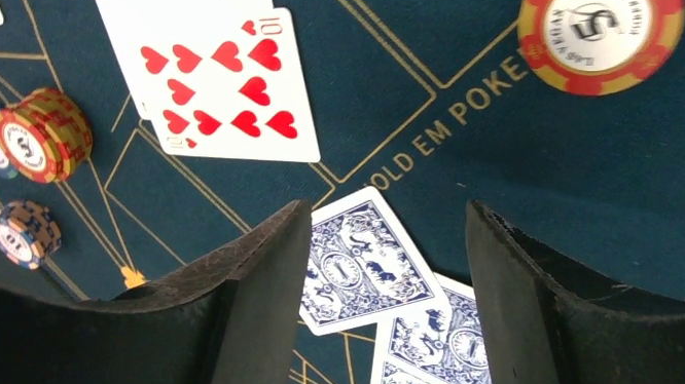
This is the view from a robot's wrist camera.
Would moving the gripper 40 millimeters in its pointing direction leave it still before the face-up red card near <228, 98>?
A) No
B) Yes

B

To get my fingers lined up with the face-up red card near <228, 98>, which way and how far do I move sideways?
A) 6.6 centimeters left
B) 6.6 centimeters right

A

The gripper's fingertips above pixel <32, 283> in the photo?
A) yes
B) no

A

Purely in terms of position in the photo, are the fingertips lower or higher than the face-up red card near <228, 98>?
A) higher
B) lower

B

